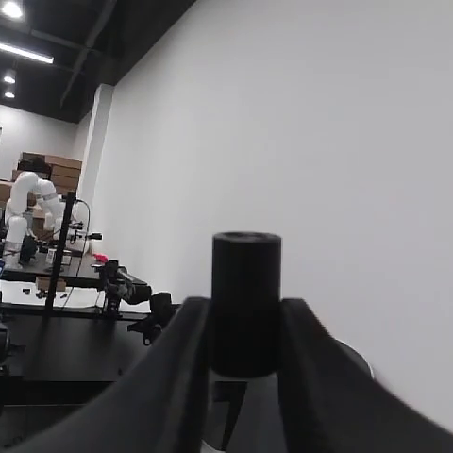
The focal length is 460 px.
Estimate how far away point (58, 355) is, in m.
1.566
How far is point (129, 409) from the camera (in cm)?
6.9
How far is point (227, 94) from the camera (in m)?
2.238
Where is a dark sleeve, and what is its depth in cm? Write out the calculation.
Pixel: (245, 269)
Endpoints: (244, 378), (246, 232)
Size in the image = √((246 - 244)² + (378 - 232)²) = 146 px
Real size ≈ 3.5 cm
Distance = focal length × real size / size in the image = 460 × 3.5 / 146 = 11.0 cm
